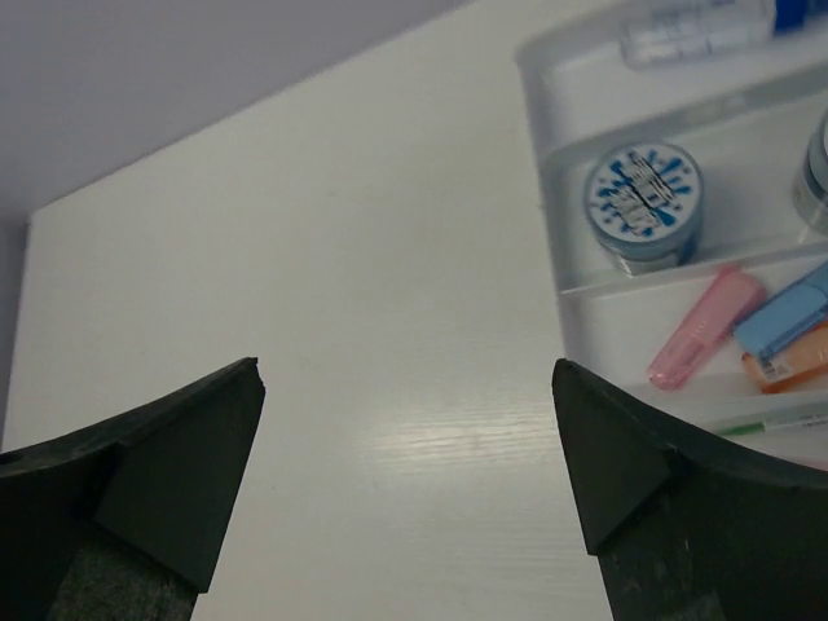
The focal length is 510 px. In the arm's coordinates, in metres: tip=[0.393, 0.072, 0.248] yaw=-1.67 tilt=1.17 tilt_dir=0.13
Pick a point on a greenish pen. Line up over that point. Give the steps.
Greenish pen: at (778, 421)
Where the gripper would land: (582, 406)
Offset right in the image ≈ 0.111 m
Offset up in the image ≈ -0.010 m
Image right, in the arm's axes = (cos(yaw), sin(yaw)) = (cos(-1.67), sin(-1.67)) = (-0.099, -0.995)
Image up, in the arm's axes = (-sin(yaw), cos(yaw)) = (0.995, -0.099)
Move = offset right × image right + offset up × image up = 0.111 × (-0.099, -0.995) + (-0.010) × (0.995, -0.099) = (-0.021, -0.109) m
Target = tip + move = (0.393, 0.072) + (-0.021, -0.109) = (0.372, -0.037) m
Distance to move = √((-0.021)² + (-0.109)²) = 0.111 m
Already lined up (within 0.02 m)? 0.111 ≥ 0.02, so no
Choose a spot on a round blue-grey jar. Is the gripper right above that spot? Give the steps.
Round blue-grey jar: at (642, 205)
Where the gripper would land: (582, 406)
Offset right in the image ≈ 0.057 m
Offset up in the image ≈ 0.105 m
Image right, in the arm's axes = (cos(yaw), sin(yaw)) = (cos(-1.67), sin(-1.67)) = (-0.099, -0.995)
Image up, in the arm's axes = (-sin(yaw), cos(yaw)) = (0.995, -0.099)
Move = offset right × image right + offset up × image up = 0.057 × (-0.099, -0.995) + 0.105 × (0.995, -0.099) = (0.099, -0.067) m
Target = tip + move = (0.393, 0.072) + (0.099, -0.067) = (0.492, 0.005) m
Distance to move = √(0.099² + (-0.067)²) = 0.120 m
Lined up (within 0.02 m)? 0.120 ≥ 0.02, so no
